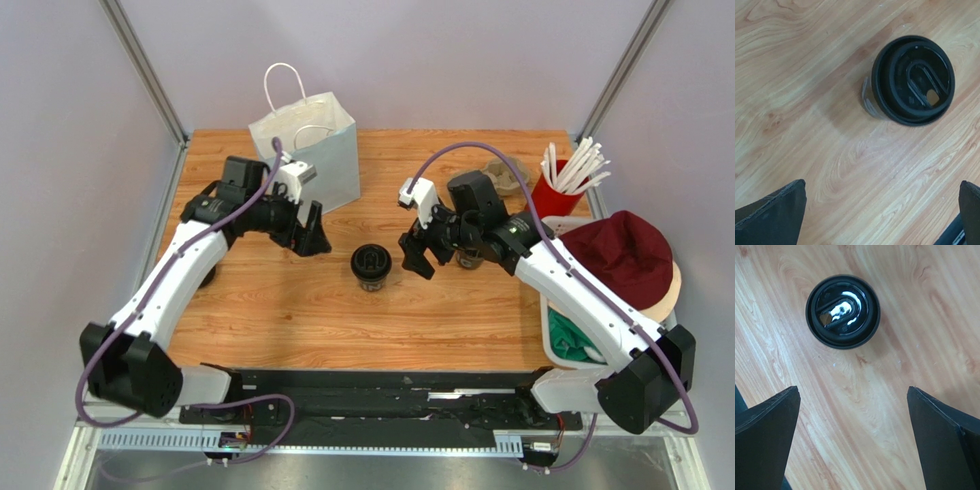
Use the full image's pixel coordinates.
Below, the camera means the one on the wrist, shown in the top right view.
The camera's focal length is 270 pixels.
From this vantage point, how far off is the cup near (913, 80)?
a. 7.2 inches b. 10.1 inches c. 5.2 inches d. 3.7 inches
b

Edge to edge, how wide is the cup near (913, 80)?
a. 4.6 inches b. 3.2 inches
b

